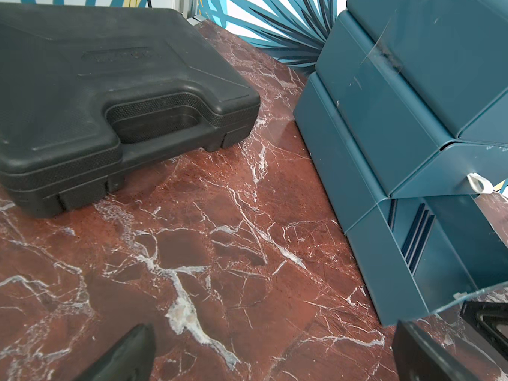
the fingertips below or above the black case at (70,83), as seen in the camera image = Below.
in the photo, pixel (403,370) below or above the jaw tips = Below.
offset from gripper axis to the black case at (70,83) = 163 mm left, 68 mm up.
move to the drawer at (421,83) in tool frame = 124 mm right, 67 mm up, 165 mm forward.
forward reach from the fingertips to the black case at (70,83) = 154 mm.
